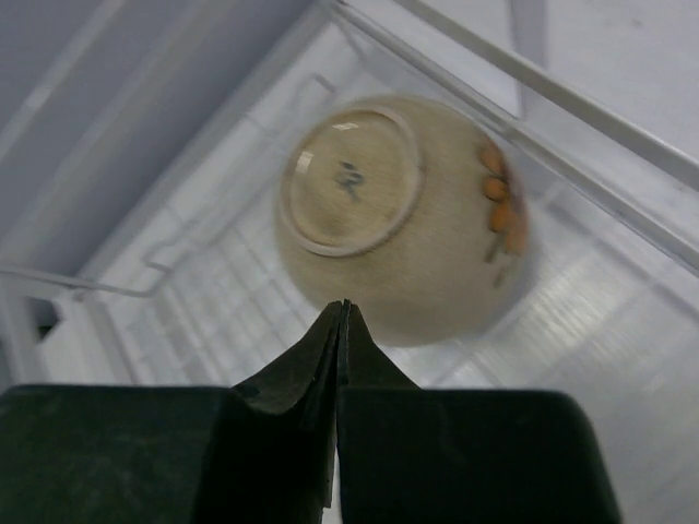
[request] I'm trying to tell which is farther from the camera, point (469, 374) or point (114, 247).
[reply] Point (114, 247) sits farther back.
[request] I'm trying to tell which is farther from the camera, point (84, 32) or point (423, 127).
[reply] Point (84, 32) sits farther back.
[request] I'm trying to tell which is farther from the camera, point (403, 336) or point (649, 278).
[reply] Point (649, 278) sits farther back.
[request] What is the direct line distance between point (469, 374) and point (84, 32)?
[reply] I'd say 32 cm.
